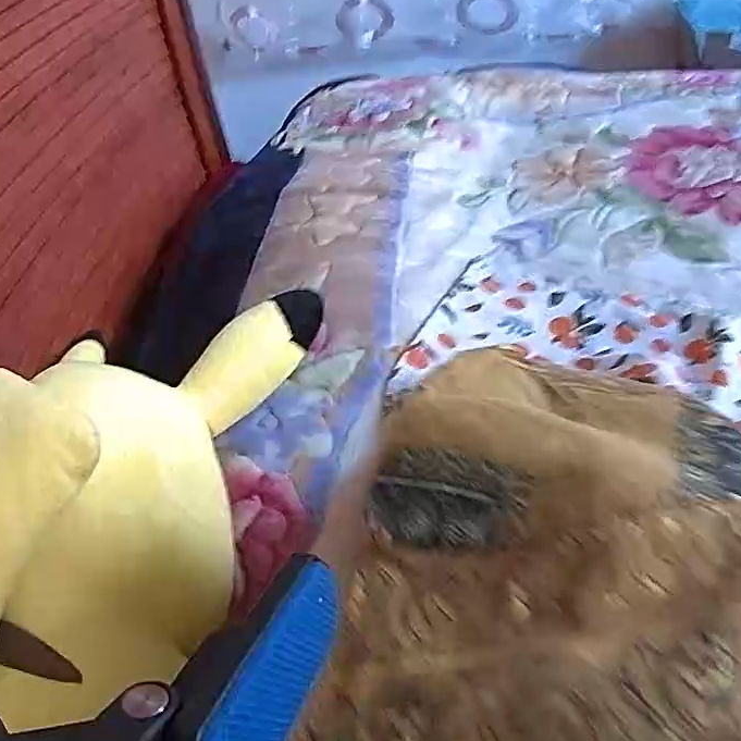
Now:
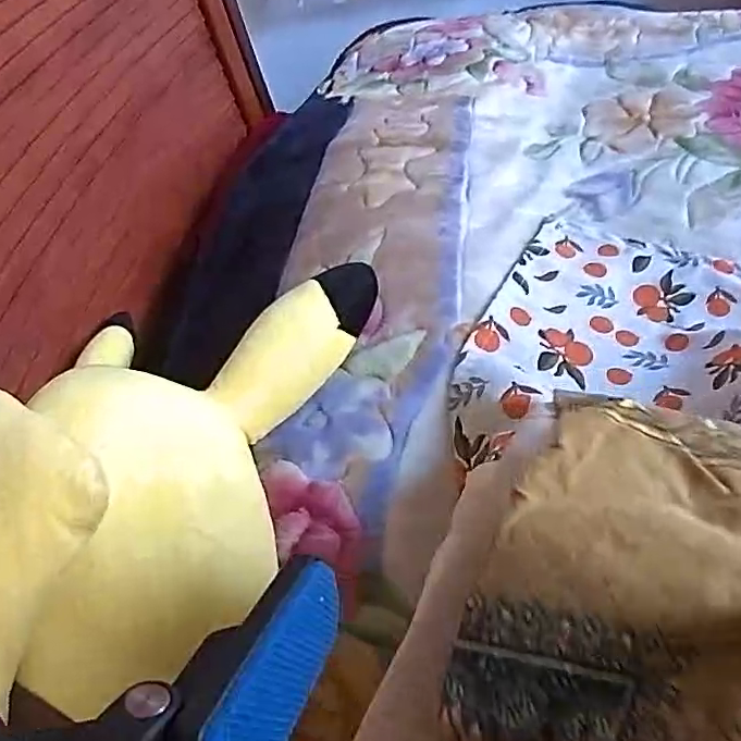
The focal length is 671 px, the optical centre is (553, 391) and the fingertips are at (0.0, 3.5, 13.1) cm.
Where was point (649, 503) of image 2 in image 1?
[513, 401]
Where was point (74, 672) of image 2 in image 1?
[58, 606]
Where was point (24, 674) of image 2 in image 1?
[13, 607]
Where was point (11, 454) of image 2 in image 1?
[16, 410]
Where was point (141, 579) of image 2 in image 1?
[121, 532]
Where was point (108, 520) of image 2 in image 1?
[97, 474]
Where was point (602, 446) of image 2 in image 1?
[483, 369]
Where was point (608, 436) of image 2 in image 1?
[489, 365]
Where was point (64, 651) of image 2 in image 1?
[51, 587]
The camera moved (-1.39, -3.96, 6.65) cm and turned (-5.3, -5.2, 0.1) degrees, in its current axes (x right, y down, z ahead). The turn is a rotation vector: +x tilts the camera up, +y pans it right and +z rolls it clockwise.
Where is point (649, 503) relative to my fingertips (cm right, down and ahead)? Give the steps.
Match in image 1: (513, 401)
Lens distortion: small
Without the rotation = (513, 401) rotated by (5.3, 5.2, -0.1) degrees = (574, 339)
Shift in y = 339 - 503 = -164 px
Pixels from centre = 339 - 391 = -52 px
Depth = (focal length · move down - pixels from centre · move ahead) / shift = (671 · (-3.96) - (-52) · 6.65) / (-164) = (-2657.16 - (-345.8)) / (-164) = -2311.36 / (-164) = 14.1 cm
Right of the camera = (x - centre x) · depth / focal length = (649 - 553) · 14.1 / 671 = 2.0 cm
Down from the camera = (y - centre y) · depth / focal length = (503 - 391) · 14.1 / 671 = 2.4 cm
From the fingertips = (right, down, depth) - fingertips = (2.0, 2.4, 14.1) - (0.0, 3.5, 13.1) = (2.0, -1.1, 1.0) cm
Between the fingers? maybe
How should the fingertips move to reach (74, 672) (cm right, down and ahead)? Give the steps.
Match in image 1: (58, 606)
Lens distortion: too large to triangulate
Depth ≈ 22.1 cm
Right of the camera ≈ -21.2 cm
Down from the camera ≈ 12.5 cm
From the fingertips = (right, down, depth) - fingertips = (-21.2, 12.5, 22.1) - (0.0, 3.5, 13.1) = (-21.2, 9.0, 9.0) cm
Between the fingers? no
